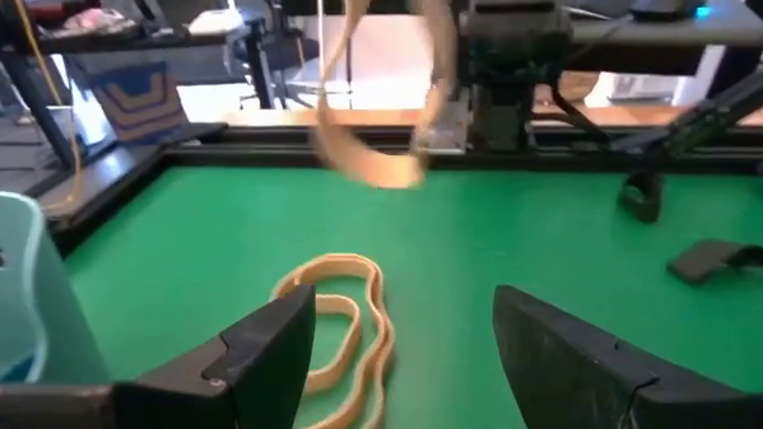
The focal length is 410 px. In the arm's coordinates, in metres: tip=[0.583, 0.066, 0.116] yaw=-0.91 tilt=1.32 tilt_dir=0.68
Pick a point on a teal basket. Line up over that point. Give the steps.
Teal basket: at (8, 298)
Going straight down, the gripper lands: below the image
Offset right in the image: about -0.198 m
Offset up in the image: about 0.071 m
Image right, in the arm's axes = (cos(yaw), sin(yaw)) = (cos(-0.91), sin(-0.91)) = (0.614, -0.790)
Image up, in the arm's axes = (-sin(yaw), cos(yaw)) = (0.790, 0.614)
Move = offset right * image right + offset up * image up = -0.198 * (0.614, -0.790) + 0.071 * (0.790, 0.614) = (-0.065, 0.200) m
Target = tip + move = (0.583, 0.066) + (-0.065, 0.200) = (0.518, 0.266) m
Length of the move = sqrt((-0.065)^2 + 0.200^2) = 0.210 m
Already lined up (within 0.02 m)? 0.210 >= 0.02, so no
